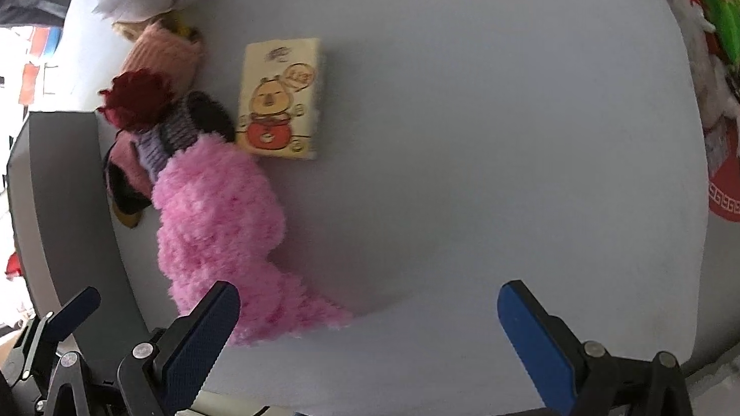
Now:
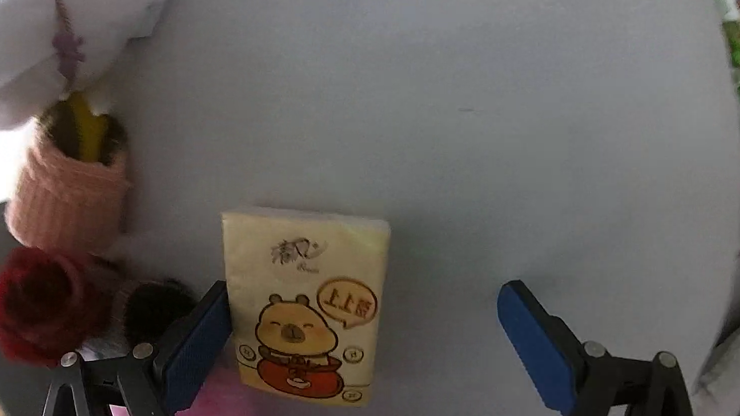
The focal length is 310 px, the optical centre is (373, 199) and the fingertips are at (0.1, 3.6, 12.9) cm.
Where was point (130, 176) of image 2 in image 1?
[202, 52]
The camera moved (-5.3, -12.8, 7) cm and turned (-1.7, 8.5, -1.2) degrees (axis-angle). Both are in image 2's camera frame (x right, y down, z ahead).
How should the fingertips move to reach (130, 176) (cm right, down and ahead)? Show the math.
In image 1: (202, 52)
Lens distortion: too large to triangulate
Depth ≈ 13.4 cm
Right of the camera ≈ -13.6 cm
Down from the camera ≈ -1.3 cm
From the fingertips = (right, down, depth) - fingertips = (-13.6, -1.3, 13.4) - (0.1, 3.6, 12.9) = (-13.7, -4.9, 0.5) cm
If I closed now, would that point be between the fingertips? no
